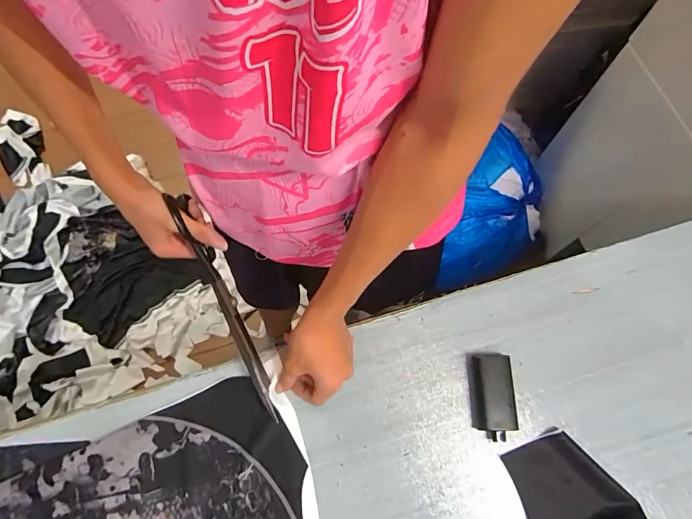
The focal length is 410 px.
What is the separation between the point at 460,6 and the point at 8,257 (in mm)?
1467

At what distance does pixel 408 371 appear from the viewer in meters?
0.515

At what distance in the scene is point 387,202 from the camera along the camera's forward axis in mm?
318

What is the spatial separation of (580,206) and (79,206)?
145.9cm

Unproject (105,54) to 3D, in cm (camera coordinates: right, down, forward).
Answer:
(-17.7, -15.1, 30.4)

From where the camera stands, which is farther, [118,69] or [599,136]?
[599,136]

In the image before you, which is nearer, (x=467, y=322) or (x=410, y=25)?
(x=410, y=25)

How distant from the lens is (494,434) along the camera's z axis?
485 mm

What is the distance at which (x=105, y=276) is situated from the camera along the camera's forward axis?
1.245 m

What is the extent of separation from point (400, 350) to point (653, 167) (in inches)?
28.25

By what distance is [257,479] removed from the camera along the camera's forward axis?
0.475 metres

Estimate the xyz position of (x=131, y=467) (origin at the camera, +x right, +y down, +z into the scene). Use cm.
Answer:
(-25.1, 24.3, 48.3)

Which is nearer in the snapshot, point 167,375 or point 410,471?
point 410,471

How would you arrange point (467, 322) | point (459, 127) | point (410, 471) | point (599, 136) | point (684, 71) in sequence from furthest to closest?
1. point (599, 136)
2. point (684, 71)
3. point (467, 322)
4. point (410, 471)
5. point (459, 127)

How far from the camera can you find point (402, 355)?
0.521m

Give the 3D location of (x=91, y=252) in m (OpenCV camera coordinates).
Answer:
(-0.774, -0.023, 1.253)

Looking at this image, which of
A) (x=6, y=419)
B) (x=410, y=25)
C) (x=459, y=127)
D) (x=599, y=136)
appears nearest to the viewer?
(x=410, y=25)

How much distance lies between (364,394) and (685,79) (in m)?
0.795

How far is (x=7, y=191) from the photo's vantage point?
1371 mm

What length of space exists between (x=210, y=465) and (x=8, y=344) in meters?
1.093

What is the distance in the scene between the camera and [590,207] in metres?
1.051

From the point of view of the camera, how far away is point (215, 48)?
0.740 ft

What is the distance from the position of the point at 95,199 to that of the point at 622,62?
1.463m
